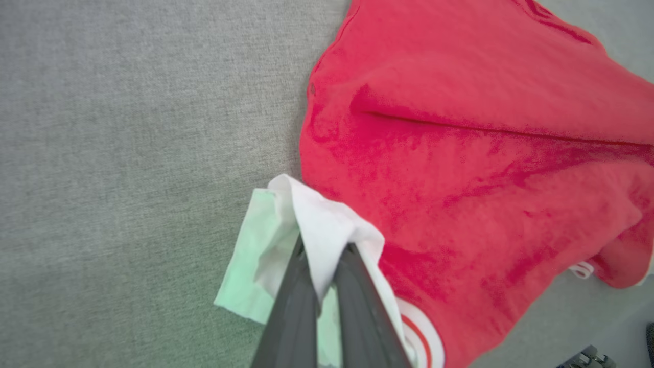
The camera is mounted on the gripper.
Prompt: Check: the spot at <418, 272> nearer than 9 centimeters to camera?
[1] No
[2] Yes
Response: 1

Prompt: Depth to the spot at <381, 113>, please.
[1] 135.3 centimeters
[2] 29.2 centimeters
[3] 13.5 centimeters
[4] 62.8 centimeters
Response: 3

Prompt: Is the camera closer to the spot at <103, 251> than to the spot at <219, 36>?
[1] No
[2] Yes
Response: 2

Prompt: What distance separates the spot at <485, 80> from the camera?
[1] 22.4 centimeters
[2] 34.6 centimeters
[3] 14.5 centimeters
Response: 3

